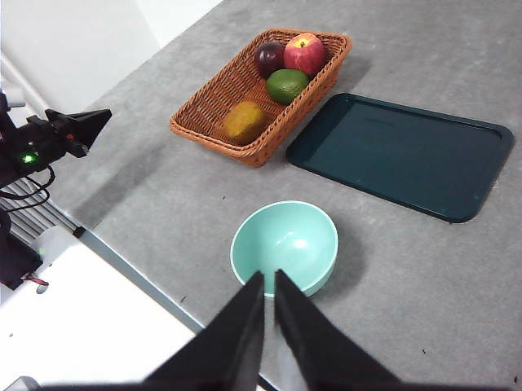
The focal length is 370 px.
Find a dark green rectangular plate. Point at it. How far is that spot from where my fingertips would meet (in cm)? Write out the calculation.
Where the fingertips would meet: pixel (270, 282), depth ≈ 12.3 cm
Dark green rectangular plate: pixel (400, 153), depth ≈ 50.0 cm
Forward = object depth − fingertip depth = 50.0 − 12.3 = 37.7 cm
Right of the fingertips ≈ 18.0 cm
Down from the fingertips ≈ -8.5 cm
Distance = √(forward² + right² + down²) = √(37.7² + 18.0² + (-8.5)²) = 42.6 cm
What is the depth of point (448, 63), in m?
0.592
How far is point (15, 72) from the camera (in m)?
1.261
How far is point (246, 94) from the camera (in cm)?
67.5
